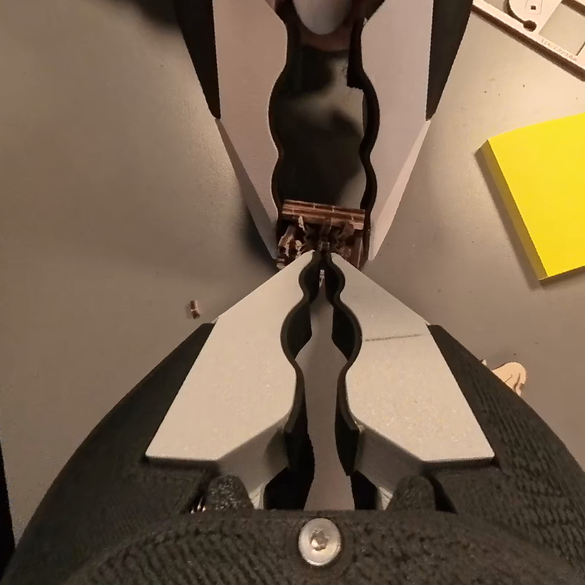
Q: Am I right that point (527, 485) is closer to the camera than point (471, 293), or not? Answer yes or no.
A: Yes
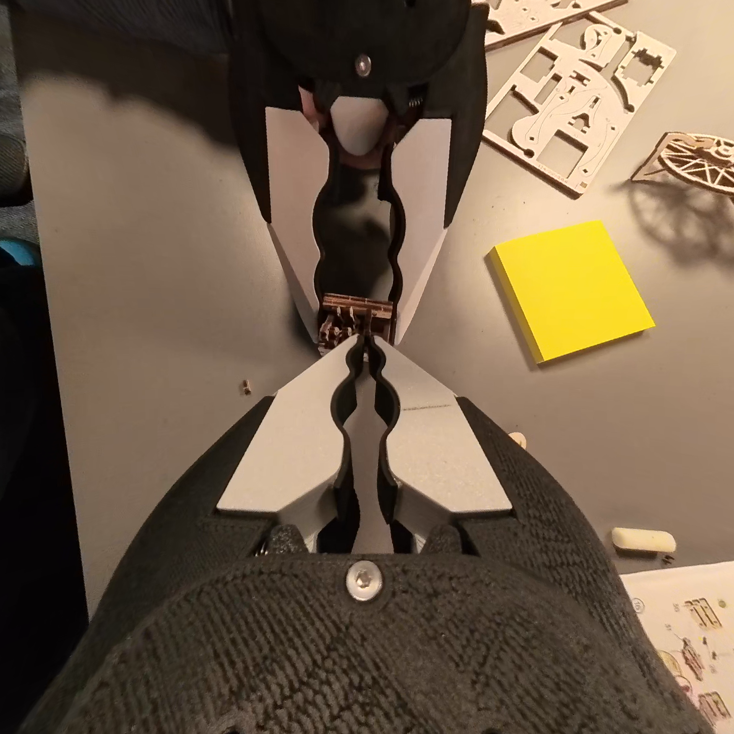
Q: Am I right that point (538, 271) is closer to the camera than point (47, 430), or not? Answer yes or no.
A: Yes
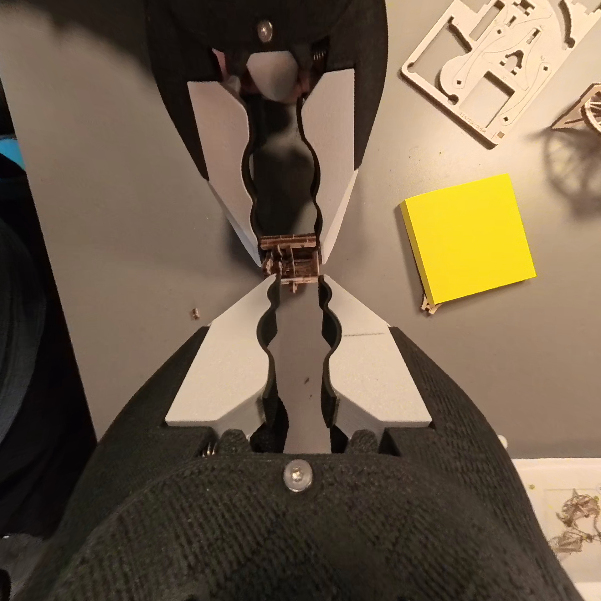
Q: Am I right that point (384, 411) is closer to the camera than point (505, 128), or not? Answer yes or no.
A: Yes
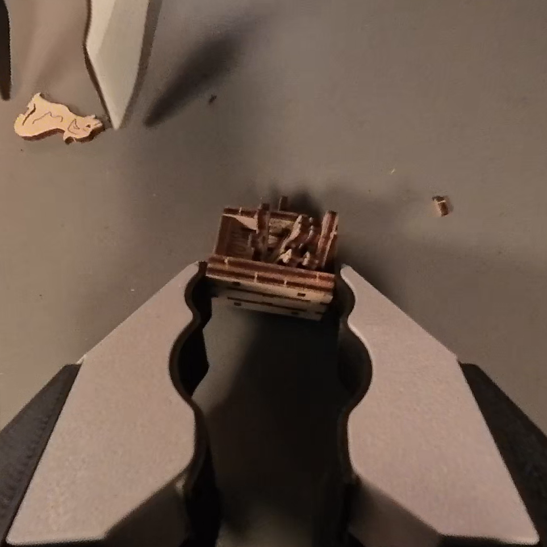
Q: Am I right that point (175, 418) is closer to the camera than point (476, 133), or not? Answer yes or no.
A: Yes
